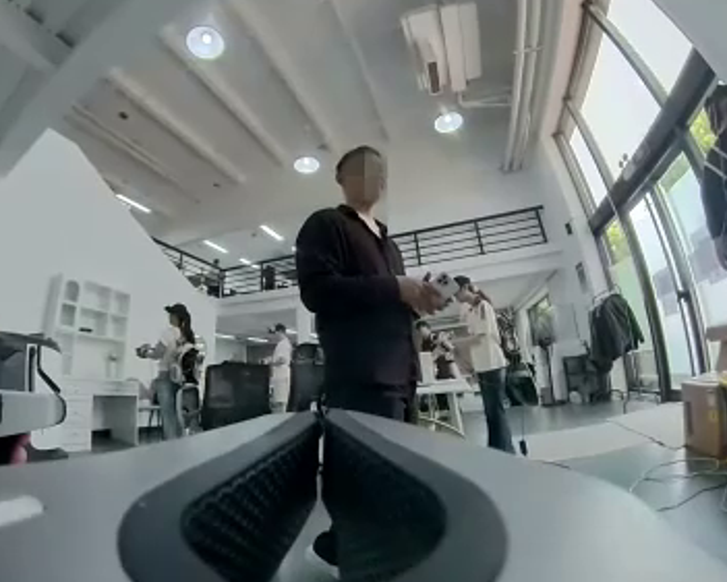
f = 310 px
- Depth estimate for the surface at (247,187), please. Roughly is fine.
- 7.6 metres
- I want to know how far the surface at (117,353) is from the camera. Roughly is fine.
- 3.2 metres
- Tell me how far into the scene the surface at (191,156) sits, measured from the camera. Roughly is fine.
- 6.1 metres
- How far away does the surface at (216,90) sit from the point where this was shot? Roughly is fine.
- 4.6 metres
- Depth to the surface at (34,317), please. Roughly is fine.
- 2.2 metres
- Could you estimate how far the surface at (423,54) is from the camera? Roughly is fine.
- 3.7 metres
